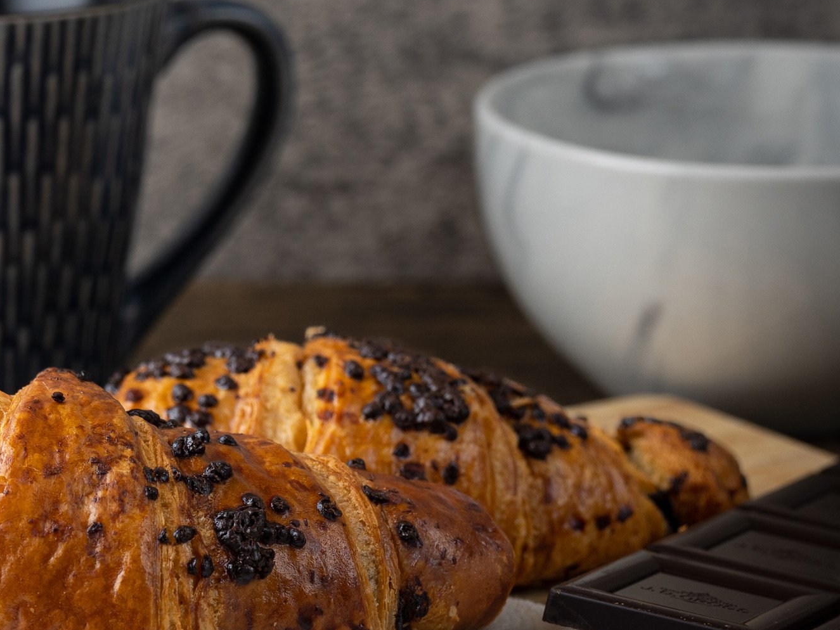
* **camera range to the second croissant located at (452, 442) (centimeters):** 51.3
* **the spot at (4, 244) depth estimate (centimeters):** 60.1
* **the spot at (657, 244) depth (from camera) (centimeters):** 61.7
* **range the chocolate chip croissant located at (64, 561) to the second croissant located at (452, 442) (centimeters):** 10.7
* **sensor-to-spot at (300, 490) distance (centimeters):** 46.8
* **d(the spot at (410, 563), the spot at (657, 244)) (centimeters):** 17.8
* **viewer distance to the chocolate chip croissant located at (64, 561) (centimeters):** 44.1
